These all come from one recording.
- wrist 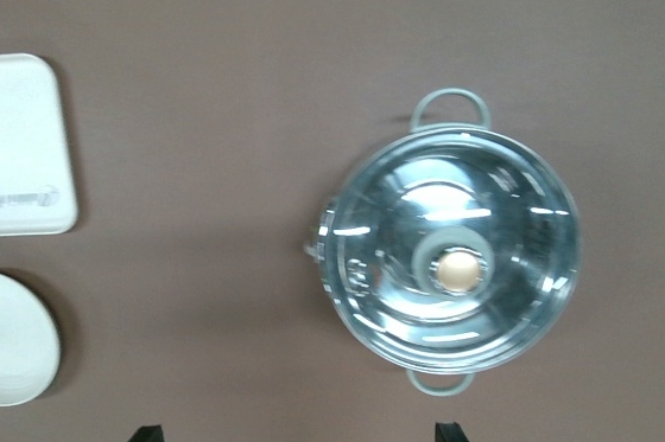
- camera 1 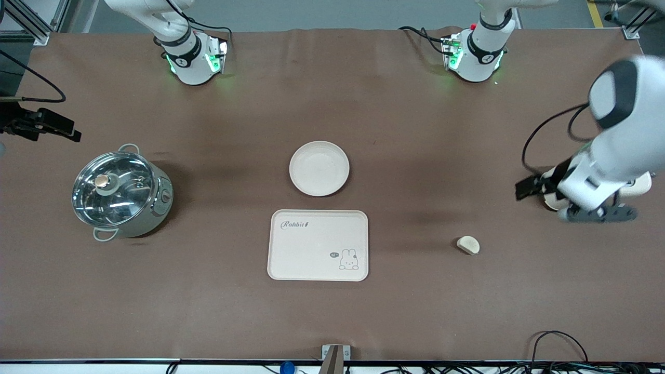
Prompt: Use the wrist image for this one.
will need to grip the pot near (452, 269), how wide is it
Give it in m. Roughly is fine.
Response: 0.25

